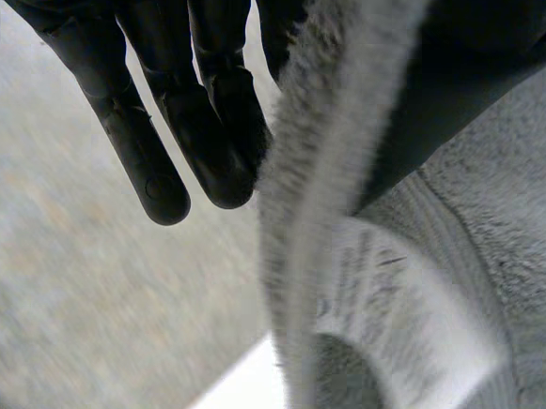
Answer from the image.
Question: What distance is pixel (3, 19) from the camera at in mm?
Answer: 627

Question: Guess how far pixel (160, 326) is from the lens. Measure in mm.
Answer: 697

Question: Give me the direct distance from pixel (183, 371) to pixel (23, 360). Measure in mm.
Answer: 275

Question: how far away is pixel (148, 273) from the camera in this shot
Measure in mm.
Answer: 694

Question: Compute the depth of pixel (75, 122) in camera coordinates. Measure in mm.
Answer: 661

